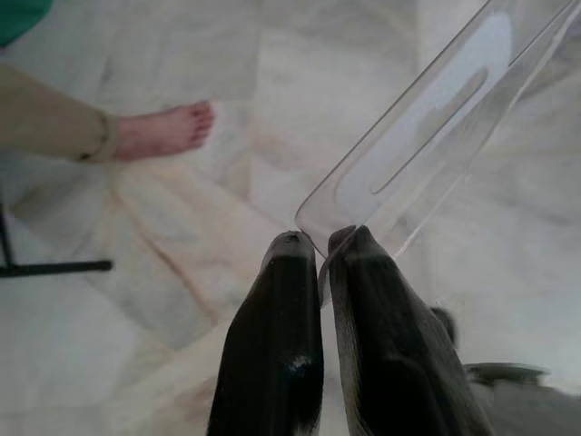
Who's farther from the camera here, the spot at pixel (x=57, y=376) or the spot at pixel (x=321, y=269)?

the spot at pixel (x=57, y=376)

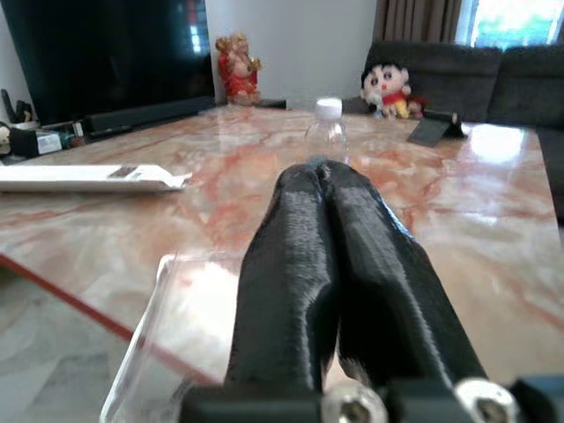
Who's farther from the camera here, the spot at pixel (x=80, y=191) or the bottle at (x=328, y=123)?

the spot at pixel (x=80, y=191)

